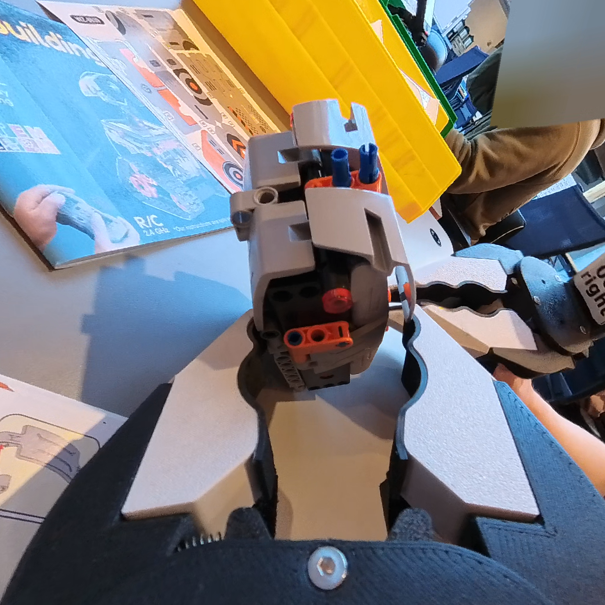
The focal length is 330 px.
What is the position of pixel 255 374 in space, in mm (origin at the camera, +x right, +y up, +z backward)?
(-14, -24, -103)

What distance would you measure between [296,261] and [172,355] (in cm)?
8.9

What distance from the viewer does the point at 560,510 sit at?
52mm

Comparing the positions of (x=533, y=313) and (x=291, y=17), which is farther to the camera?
(x=291, y=17)

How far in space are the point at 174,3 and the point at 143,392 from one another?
320mm

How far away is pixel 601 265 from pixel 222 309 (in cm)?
23.6

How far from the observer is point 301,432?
0.173 metres

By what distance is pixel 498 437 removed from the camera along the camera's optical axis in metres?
0.068

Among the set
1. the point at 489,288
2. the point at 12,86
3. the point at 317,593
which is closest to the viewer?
the point at 317,593

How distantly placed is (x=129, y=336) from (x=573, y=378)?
186.2 cm

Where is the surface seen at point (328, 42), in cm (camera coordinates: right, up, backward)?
(2.5, 21.6, -30.7)

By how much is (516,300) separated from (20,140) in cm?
26.3

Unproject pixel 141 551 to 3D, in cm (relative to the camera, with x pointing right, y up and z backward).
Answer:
(-2.7, -4.3, -5.4)

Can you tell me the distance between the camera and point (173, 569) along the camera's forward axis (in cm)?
4.8

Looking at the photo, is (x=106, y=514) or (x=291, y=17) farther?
(x=291, y=17)

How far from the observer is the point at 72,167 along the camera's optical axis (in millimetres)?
159

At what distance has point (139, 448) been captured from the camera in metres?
0.074

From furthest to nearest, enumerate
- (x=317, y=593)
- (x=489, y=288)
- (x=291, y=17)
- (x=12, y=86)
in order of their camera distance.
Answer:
(x=291, y=17), (x=489, y=288), (x=12, y=86), (x=317, y=593)

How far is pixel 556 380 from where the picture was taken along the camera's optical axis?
1.434m

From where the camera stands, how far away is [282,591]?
0.143 feet

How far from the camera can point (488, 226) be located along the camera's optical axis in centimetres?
105.1

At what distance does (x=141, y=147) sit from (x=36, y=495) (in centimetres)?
16.7
